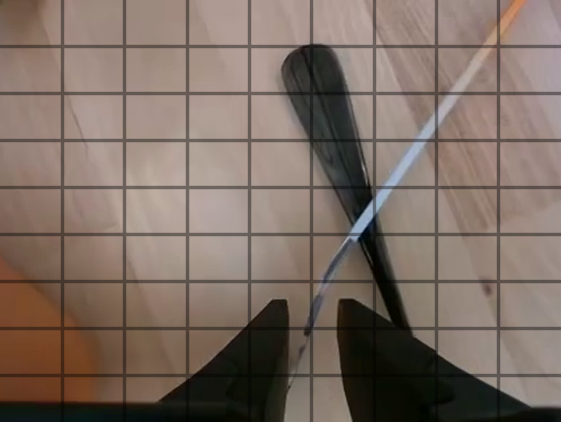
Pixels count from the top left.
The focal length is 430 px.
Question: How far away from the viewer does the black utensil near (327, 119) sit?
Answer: 123 mm

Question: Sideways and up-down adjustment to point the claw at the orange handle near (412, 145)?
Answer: right 31 mm; up 39 mm

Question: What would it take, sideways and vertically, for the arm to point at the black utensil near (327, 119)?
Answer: right 6 mm; up 46 mm

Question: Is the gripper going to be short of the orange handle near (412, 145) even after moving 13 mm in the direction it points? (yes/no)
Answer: yes

